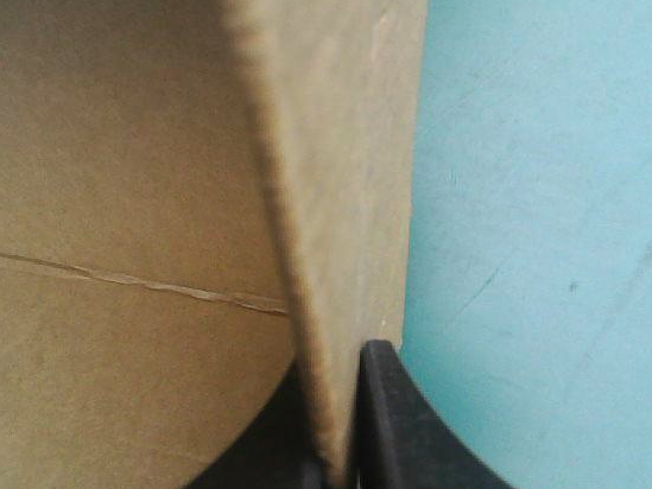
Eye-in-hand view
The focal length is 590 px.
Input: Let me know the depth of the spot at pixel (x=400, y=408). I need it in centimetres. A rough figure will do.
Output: 9 centimetres
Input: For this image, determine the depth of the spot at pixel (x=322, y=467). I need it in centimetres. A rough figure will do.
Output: 8 centimetres
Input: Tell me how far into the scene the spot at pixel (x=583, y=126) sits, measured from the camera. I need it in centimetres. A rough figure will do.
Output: 29 centimetres
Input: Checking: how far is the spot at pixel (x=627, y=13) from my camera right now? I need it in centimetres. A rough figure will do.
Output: 29 centimetres
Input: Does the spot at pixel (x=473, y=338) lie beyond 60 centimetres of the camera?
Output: no
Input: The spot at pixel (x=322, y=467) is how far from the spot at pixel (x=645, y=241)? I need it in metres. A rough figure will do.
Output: 0.25 metres
